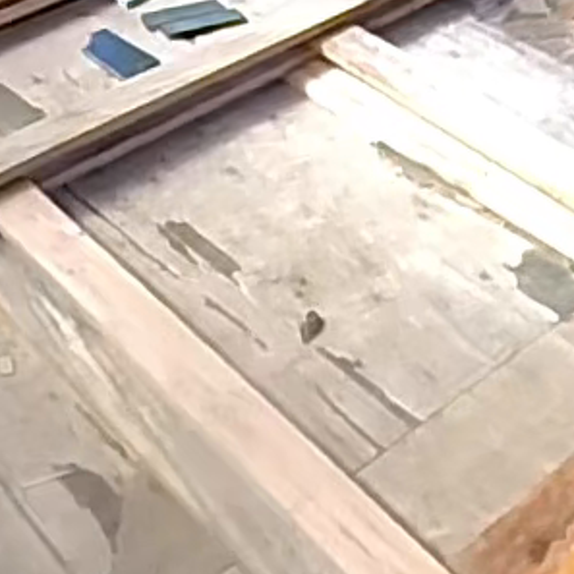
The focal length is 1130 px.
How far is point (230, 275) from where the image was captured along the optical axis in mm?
1126

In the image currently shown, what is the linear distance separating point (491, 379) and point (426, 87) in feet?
1.42

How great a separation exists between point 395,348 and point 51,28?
67.3 centimetres

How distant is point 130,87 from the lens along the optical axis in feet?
4.23

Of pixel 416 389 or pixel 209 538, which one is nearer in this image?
pixel 209 538

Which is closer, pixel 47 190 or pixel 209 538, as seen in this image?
pixel 209 538

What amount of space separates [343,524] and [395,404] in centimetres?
18.4

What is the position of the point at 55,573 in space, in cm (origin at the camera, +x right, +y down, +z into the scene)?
(-18.1, 22.2, 89.3)

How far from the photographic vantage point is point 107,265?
1.07 m

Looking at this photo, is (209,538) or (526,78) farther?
(526,78)

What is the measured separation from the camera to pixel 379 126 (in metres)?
1.29

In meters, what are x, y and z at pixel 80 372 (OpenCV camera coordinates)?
(-0.186, 0.076, 1.021)

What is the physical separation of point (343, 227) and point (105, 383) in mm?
314

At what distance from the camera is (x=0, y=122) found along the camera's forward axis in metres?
1.28

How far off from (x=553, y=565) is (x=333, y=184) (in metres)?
0.53

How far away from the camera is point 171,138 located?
128.7cm

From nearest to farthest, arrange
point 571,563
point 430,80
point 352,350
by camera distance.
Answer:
point 571,563
point 352,350
point 430,80

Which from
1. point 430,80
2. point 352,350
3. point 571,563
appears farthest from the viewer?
point 430,80

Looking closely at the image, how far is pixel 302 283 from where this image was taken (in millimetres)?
1117

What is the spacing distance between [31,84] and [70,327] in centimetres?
41.9

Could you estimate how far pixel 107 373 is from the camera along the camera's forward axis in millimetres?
1014

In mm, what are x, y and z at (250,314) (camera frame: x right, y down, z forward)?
(-35, 26, 1091)

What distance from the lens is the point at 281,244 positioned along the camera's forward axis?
115.7 cm
